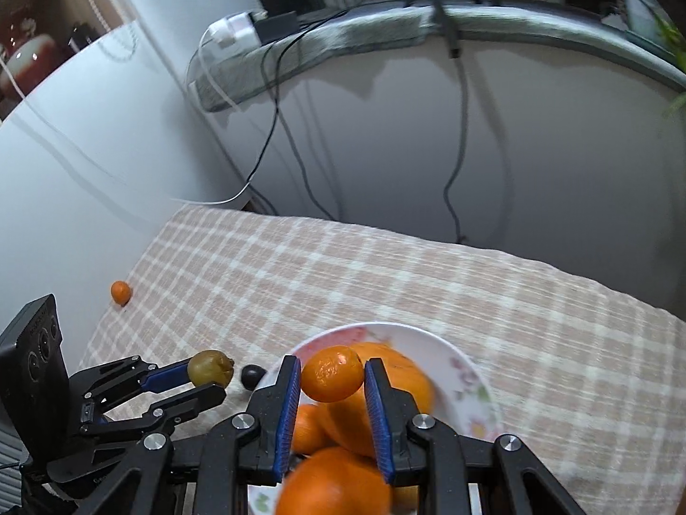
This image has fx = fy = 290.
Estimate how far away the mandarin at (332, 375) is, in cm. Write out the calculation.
Actual span ≈ 2.5 cm
Opposite edges: (332, 346), (332, 402)
Span in pixels = 402 - 346 = 56 px
Distance from the camera = focal length · actual span / span in pixels = 290 · 2.5 / 56 = 12.9 cm
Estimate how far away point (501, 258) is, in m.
0.233
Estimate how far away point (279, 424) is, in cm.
8.1
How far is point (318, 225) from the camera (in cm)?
33.5
